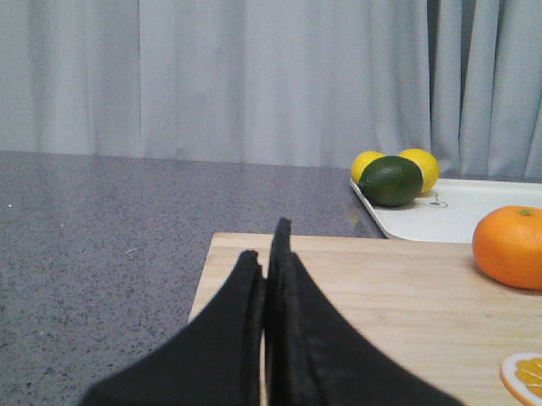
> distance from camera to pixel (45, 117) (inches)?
30.2 in
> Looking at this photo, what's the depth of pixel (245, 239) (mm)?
415 mm
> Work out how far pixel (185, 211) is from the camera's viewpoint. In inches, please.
20.9 in
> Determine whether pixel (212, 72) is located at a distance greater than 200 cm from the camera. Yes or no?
No
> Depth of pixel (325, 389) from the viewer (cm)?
6.1 cm
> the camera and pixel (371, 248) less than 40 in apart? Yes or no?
Yes
